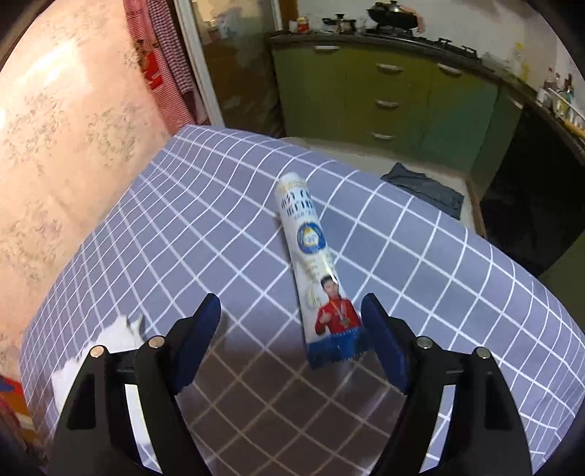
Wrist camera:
- closer to viewer the printed wrapper at (314, 264) vs pixel (328, 77): the printed wrapper at (314, 264)
- camera depth of the checked tablecloth at (183, 227): 19.8 cm
- depth at pixel (282, 96): 114.6 cm
